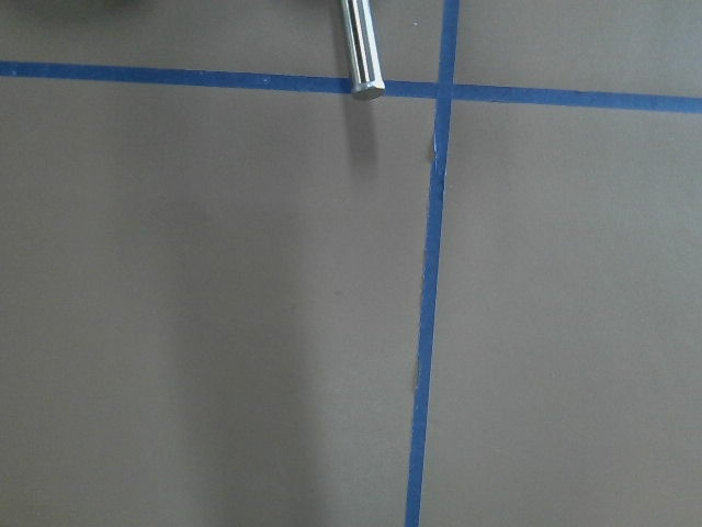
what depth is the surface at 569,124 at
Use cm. ~33.5 centimetres
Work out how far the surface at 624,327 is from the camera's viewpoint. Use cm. ~34.7 centimetres
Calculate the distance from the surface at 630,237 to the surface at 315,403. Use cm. ~24.3 centimetres
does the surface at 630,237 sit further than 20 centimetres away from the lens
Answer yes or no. yes
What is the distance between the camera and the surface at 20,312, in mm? ~355 millimetres
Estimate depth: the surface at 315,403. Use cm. ~35.7 centimetres
